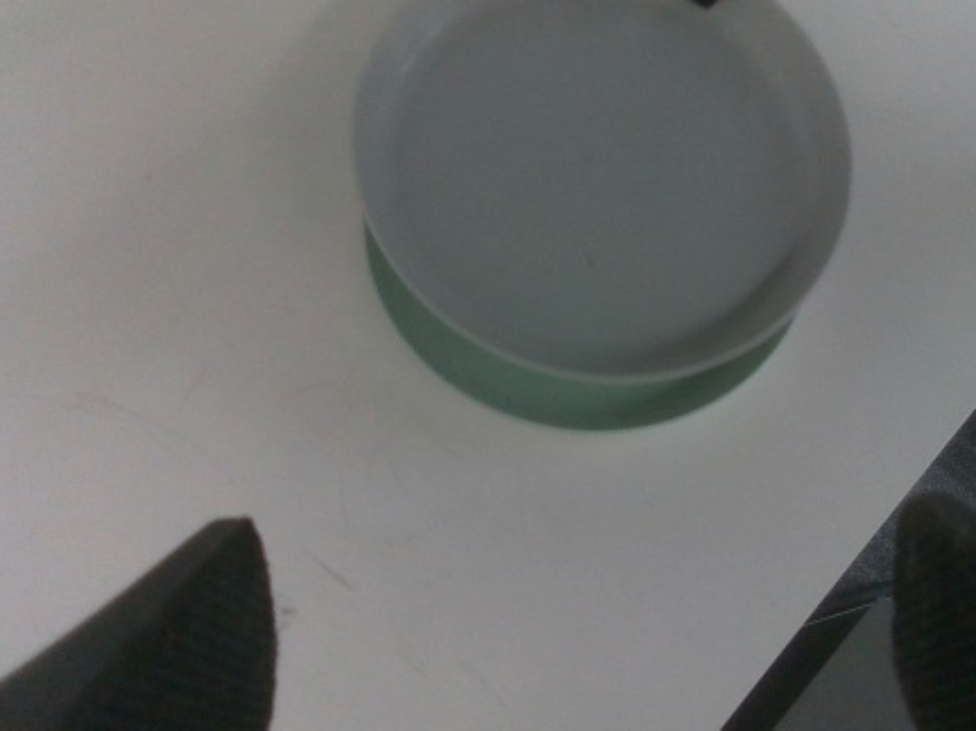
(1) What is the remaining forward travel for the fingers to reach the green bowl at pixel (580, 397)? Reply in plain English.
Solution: Ignoring sideways offset, the green bowl at pixel (580, 397) is ahead of the fingertips along the gripper's pointing direction by 25.5 centimetres.
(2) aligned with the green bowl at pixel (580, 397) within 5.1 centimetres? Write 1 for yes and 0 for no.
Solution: 0
